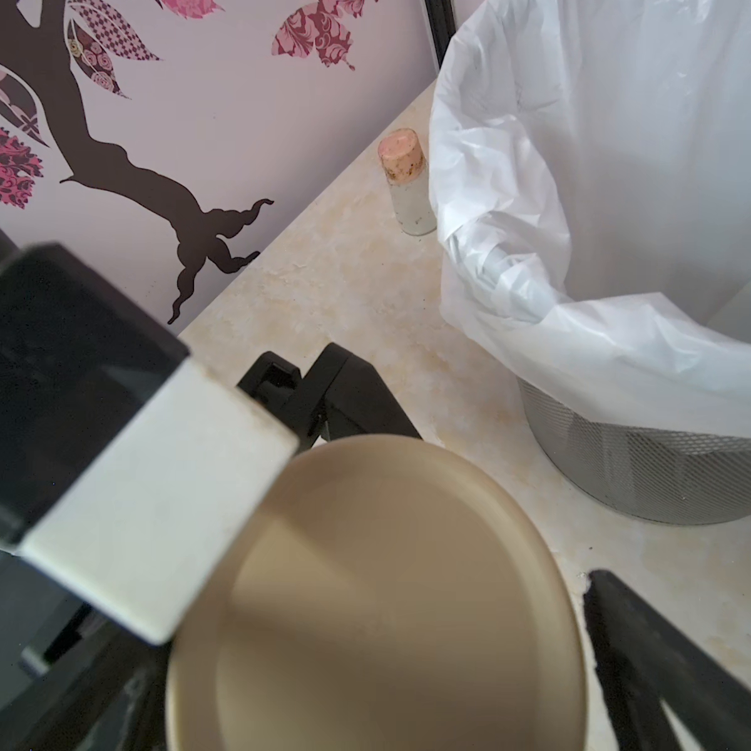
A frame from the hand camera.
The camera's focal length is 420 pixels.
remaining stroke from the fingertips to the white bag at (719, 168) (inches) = 9
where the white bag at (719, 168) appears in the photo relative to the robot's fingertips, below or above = above
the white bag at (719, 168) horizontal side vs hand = right
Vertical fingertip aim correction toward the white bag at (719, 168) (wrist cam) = up
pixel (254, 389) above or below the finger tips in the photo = above
